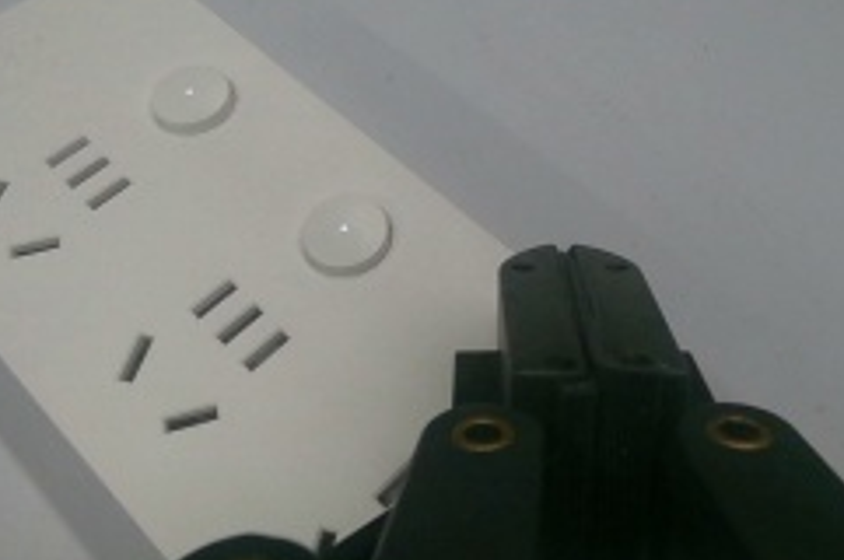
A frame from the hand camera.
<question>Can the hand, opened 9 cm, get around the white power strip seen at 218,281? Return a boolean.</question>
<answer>true</answer>
